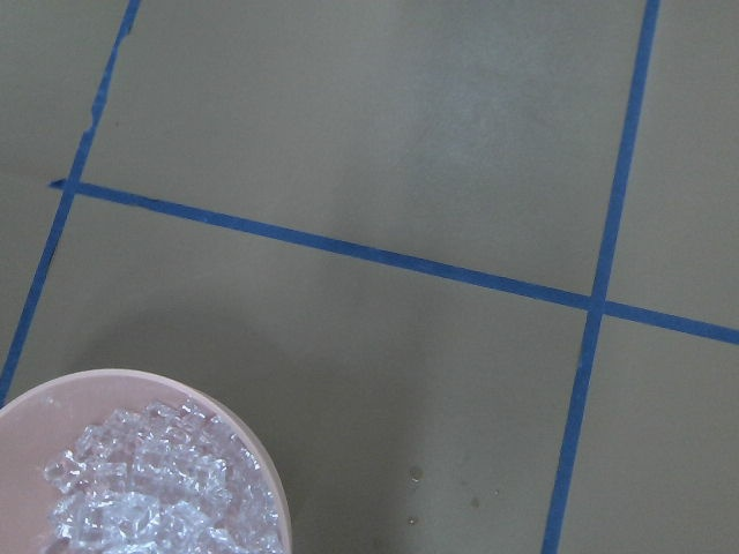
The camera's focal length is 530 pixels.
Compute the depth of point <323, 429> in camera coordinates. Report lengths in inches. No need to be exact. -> around 15 in
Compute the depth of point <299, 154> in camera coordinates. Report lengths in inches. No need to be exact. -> around 16 in
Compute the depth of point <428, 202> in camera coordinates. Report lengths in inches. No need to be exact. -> around 16 in
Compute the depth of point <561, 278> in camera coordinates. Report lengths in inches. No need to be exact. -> around 15 in
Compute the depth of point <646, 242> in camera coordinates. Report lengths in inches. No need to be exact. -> around 15 in
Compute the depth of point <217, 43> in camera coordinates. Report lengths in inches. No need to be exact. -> around 17 in
